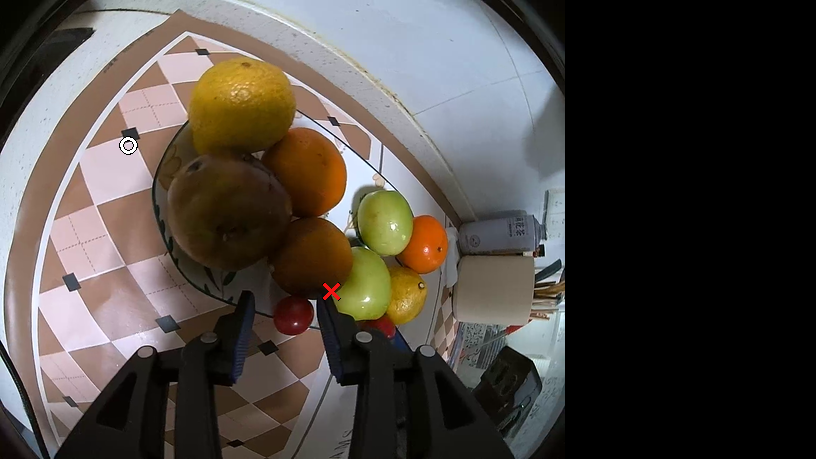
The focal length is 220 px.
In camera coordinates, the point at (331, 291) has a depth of 13 cm.
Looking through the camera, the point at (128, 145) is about 12 cm away.
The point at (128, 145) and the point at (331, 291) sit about 18 cm from each other.
